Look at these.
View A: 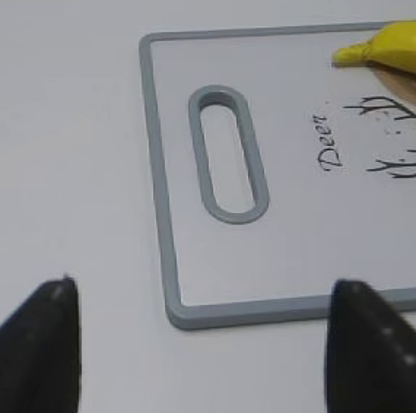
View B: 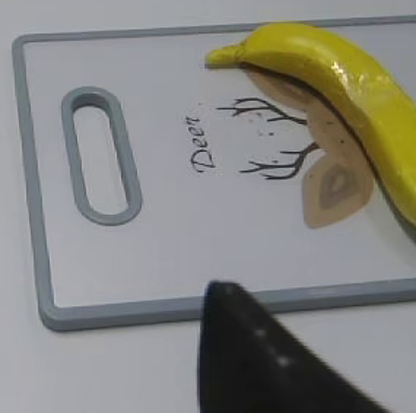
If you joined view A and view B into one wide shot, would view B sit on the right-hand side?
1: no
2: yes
2
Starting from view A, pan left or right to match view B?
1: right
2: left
1
